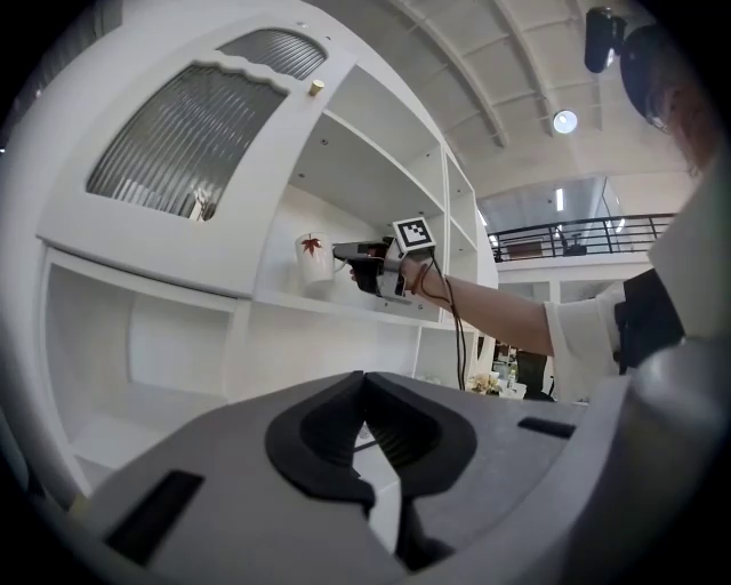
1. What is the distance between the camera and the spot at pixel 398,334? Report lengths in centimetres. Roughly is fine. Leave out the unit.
66
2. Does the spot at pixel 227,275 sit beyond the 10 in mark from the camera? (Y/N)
N.
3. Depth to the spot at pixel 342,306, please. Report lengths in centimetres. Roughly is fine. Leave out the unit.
23
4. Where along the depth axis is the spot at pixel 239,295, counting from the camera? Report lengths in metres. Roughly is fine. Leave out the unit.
0.15
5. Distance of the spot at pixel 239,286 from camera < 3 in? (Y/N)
N.
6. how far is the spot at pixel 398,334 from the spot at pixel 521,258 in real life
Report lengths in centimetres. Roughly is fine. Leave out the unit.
461
